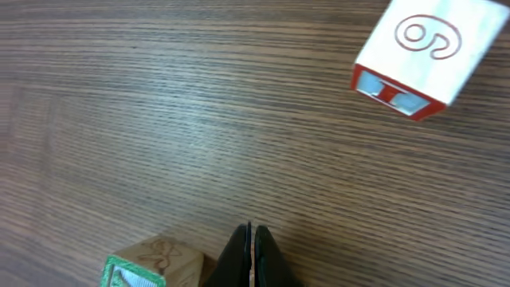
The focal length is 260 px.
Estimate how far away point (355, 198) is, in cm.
10.5
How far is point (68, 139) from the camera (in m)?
0.155
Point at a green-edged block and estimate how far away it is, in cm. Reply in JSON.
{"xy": [152, 267], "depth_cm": 10.0}
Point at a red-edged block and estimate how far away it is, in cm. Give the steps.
Position in the image: (422, 51)
Edge pixels: (381, 17), (471, 74)
Size in pixels = √((471 - 381)² + (74 - 17)²) = 107 px
Real size ≈ 3.0 cm
Distance = focal length × real size / size in pixels = 260 × 3.0 / 107 = 7.3 cm
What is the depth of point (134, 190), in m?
0.138
